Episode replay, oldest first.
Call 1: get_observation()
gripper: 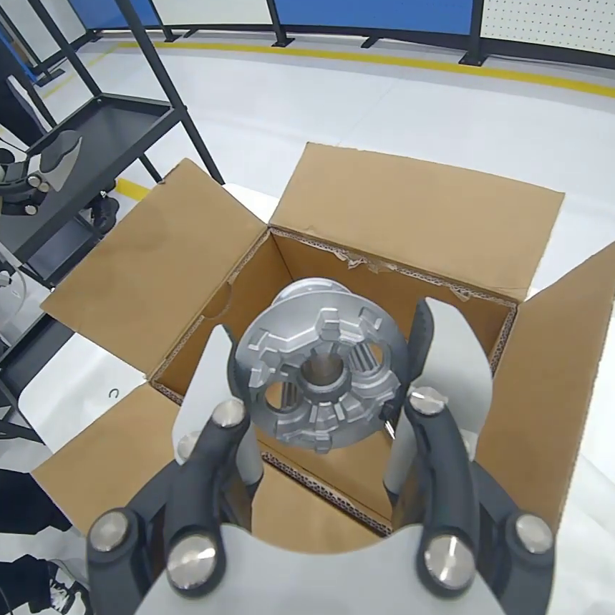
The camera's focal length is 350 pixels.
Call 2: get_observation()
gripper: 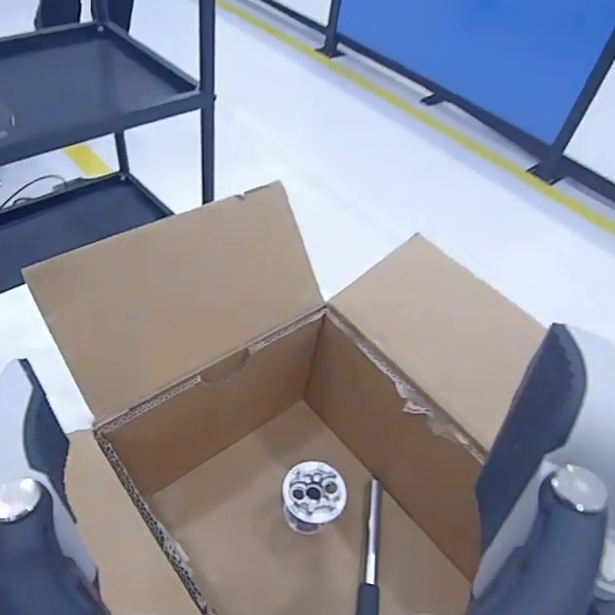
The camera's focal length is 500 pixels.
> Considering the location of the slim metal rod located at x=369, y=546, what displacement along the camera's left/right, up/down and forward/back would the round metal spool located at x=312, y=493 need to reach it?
5.3 centimetres to the right, then 5.5 centimetres down, then 1.9 centimetres forward
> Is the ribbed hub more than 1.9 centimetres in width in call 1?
Yep
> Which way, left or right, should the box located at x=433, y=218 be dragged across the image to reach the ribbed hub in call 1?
Left
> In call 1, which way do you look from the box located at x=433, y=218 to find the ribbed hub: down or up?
Down
